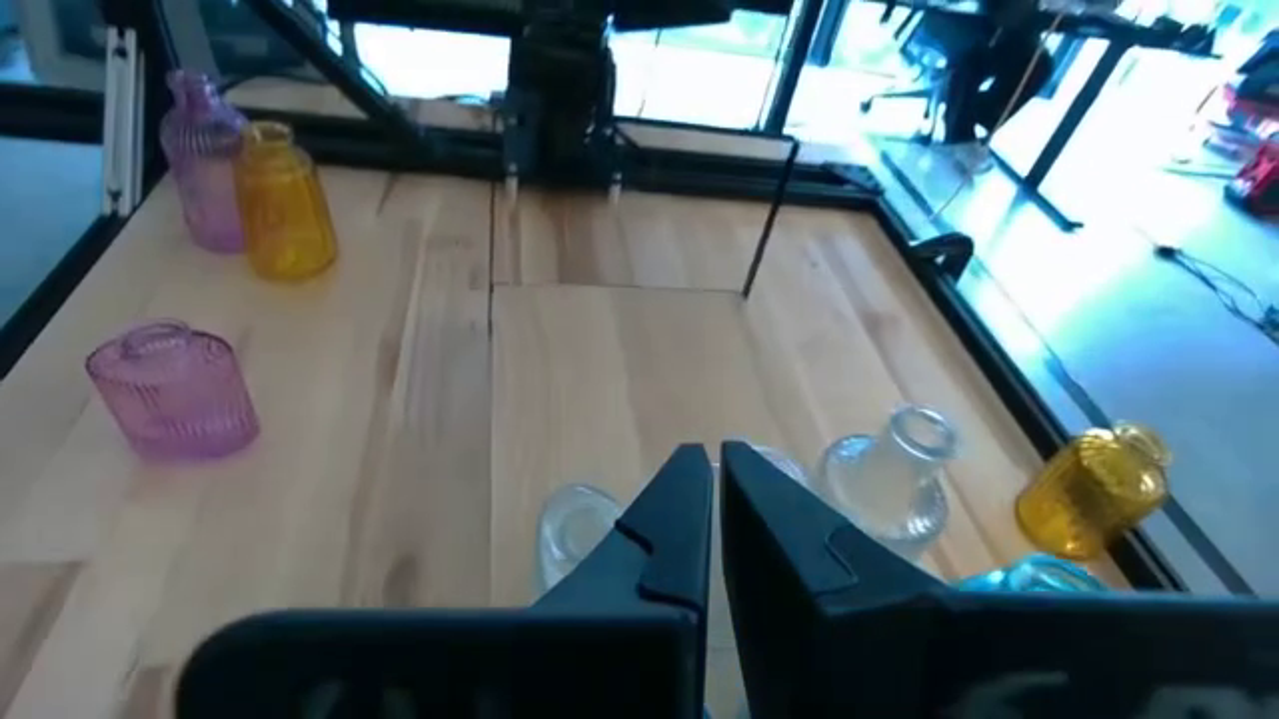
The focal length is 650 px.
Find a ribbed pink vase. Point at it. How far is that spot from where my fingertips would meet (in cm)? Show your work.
Where the fingertips would meet: at (714, 472), depth ≈ 10.9 cm
Ribbed pink vase: at (166, 368), depth ≈ 34.5 cm
Forward = object depth - fingertip depth = 34.5 - 10.9 = 23.6 cm
Right of the fingertips ≈ -27.0 cm
Down from the fingertips ≈ -1.5 cm
Total distance = √(forward² + right² + down²) = √(23.6² + (-27.0)² + (-1.5)²) = 35.9 cm
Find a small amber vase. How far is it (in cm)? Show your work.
Pixel: (290, 246)
Edge pixels: (269, 121), (296, 281)
Span in the image = √((296 - 269)² + (281 - 121)²) = 162 px
Physical span ≈ 11.9 cm
Depth = focal length · physical span / span in the image = 650 · 11.9 / 162 = 47.7 cm
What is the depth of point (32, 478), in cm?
35.8
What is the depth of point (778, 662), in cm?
6.8
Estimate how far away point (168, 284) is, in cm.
48.5
